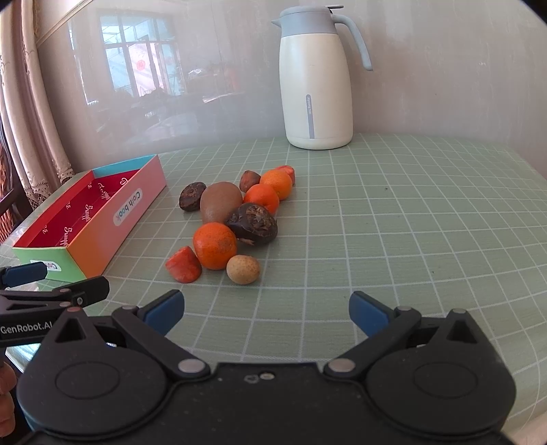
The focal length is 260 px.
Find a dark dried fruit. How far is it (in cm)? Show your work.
Position in the image: (253, 224)
Edge pixels: (239, 207), (267, 242)
Size in the image = √((267 - 239)² + (242 - 207)²) = 45 px
Physical size ≈ 4.3 cm
Distance = focal length · physical size / size in the image = 260 · 4.3 / 45 = 24.8 cm
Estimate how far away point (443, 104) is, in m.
0.422
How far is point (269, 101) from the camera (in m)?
0.509
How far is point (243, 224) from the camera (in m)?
0.229
